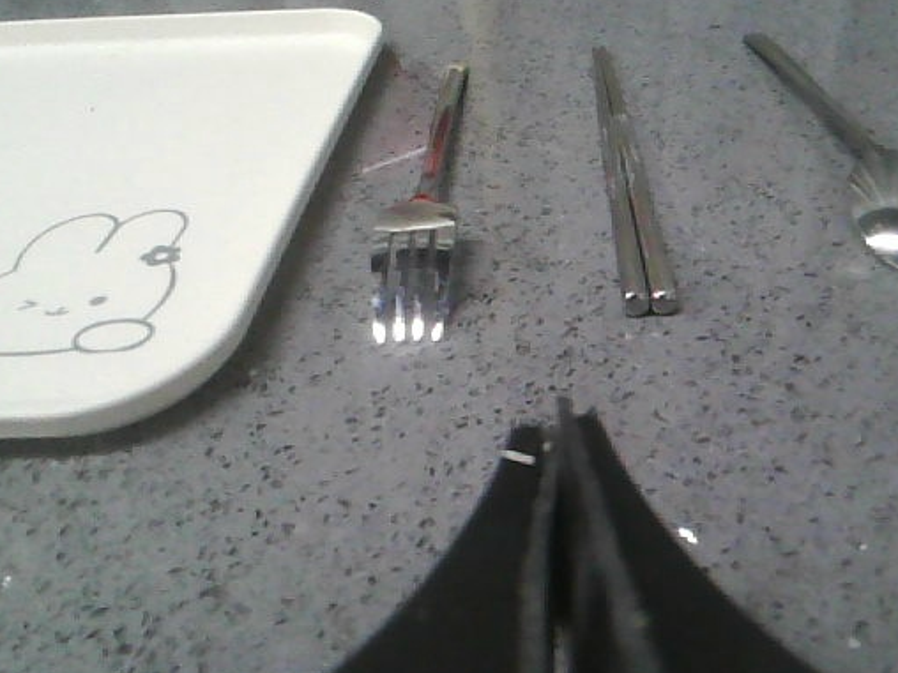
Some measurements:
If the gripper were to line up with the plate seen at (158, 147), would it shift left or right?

left

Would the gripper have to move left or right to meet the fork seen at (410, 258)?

left

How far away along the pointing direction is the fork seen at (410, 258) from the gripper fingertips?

4.9 inches

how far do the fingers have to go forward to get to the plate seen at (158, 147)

8.5 inches

